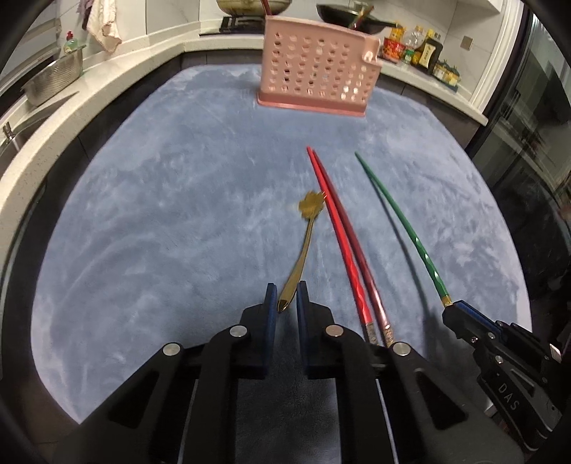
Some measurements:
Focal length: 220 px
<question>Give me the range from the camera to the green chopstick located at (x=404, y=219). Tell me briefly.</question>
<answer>Somewhere near 204 mm.</answer>
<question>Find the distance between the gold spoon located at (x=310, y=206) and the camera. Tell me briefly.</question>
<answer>About 193 mm.</answer>
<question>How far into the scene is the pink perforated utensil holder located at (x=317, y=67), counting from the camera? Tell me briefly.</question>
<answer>It's about 248 mm away.</answer>
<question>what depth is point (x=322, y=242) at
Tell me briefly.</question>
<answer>Somewhere near 184 mm.</answer>
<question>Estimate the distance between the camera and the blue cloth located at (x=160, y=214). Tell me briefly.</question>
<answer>177 mm, roughly.</answer>
